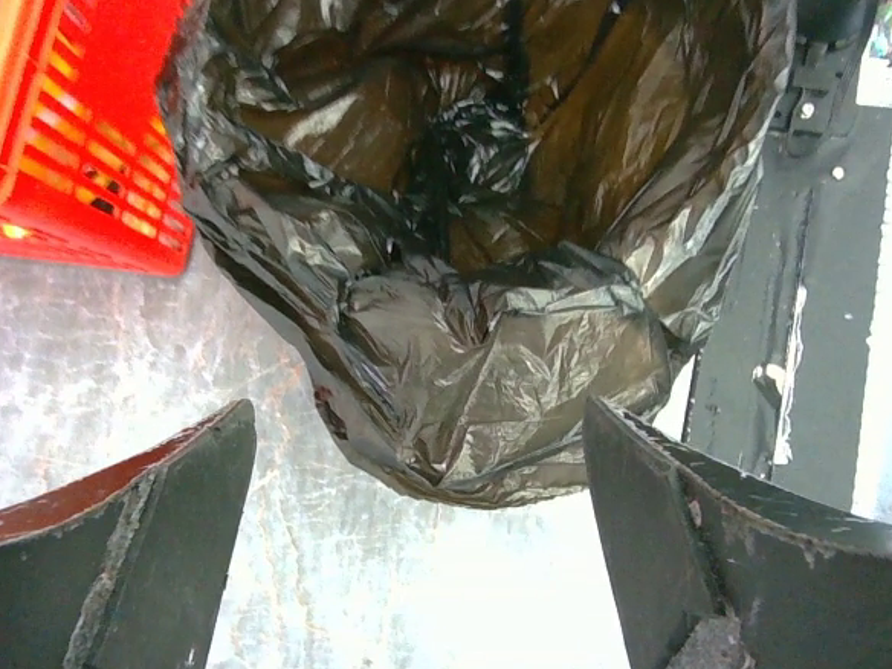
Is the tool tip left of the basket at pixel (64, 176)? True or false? False
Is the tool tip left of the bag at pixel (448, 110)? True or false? True
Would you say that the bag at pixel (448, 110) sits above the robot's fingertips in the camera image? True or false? True
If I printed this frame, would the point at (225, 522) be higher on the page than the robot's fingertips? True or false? False
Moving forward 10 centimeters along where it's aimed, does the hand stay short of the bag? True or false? True
